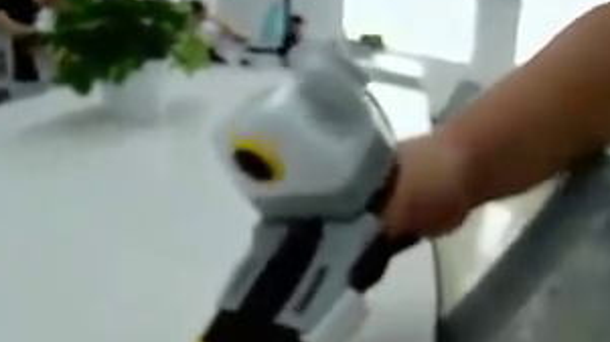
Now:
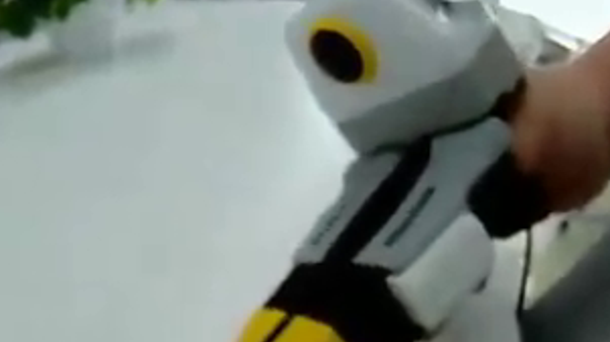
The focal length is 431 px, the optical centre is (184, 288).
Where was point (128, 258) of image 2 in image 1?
[181, 267]
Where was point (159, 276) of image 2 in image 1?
[201, 278]
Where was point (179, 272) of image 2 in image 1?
[214, 277]
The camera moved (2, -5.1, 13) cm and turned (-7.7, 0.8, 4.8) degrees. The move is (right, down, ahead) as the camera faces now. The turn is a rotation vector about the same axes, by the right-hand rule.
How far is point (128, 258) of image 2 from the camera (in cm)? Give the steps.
Same point in image 1: (181, 267)
Lens distortion: small
Without the rotation = (181, 267) rotated by (7.7, -0.8, -4.8) degrees = (171, 209)
Shift in y = 209 - 258 = -49 px
Pixels from centre = 209 - 288 = -79 px
Depth = (focal length × move down - pixels from centre × move ahead) / shift = (431 × (-5.1) - (-79) × 13) / (-49) = (-2198.1 - (-1027)) / (-49) = -1171.1 / (-49) = 23.9 cm
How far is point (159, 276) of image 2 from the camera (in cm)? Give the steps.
Same point in image 1: (201, 278)
Lens distortion: small
Without the rotation = (201, 278) rotated by (7.7, -0.8, -4.8) degrees = (192, 218)
Shift in y = 218 - 276 = -58 px
Pixels from centre = 218 - 288 = -70 px
Depth = (focal length × move down - pixels from centre × move ahead) / shift = (431 × (-5.1) - (-70) × 13) / (-58) = (-2198.1 - (-910)) / (-58) = -1288.1 / (-58) = 22.2 cm
